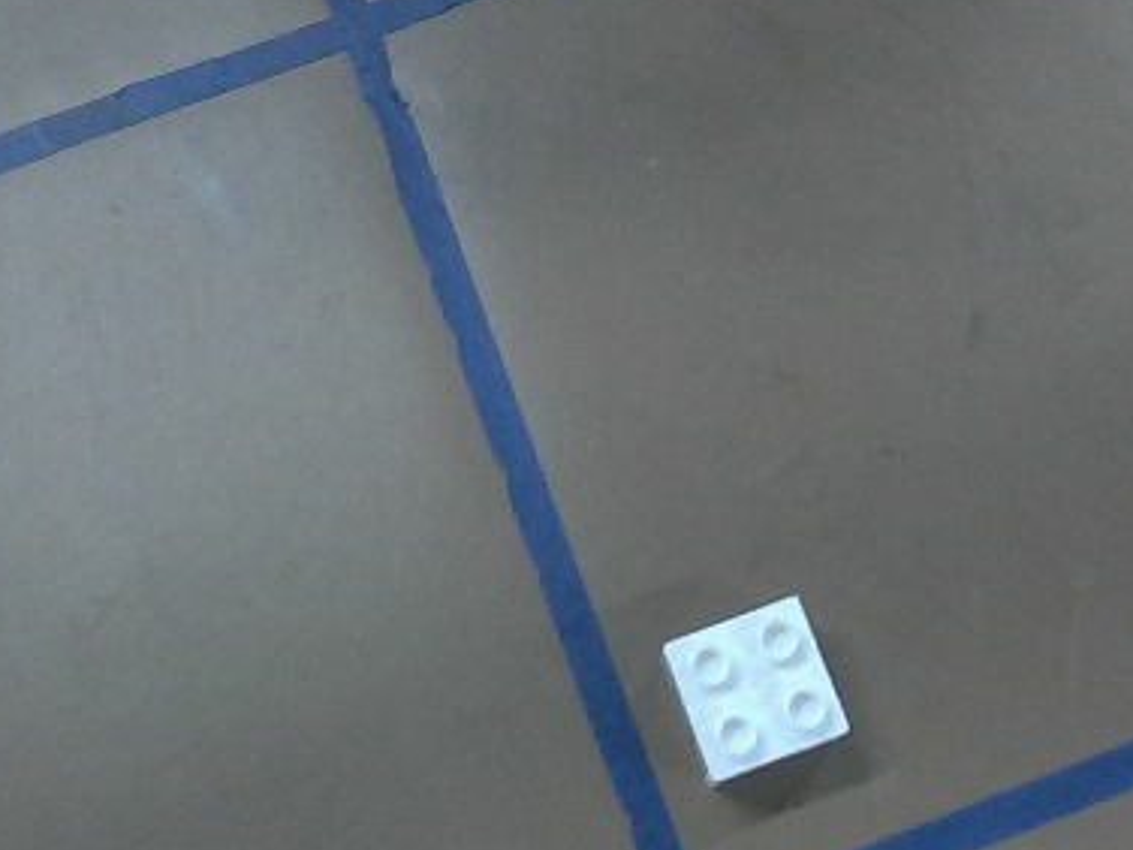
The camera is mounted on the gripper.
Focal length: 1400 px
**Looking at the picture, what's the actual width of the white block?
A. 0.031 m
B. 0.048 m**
A

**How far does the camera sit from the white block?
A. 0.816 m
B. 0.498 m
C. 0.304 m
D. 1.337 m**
C

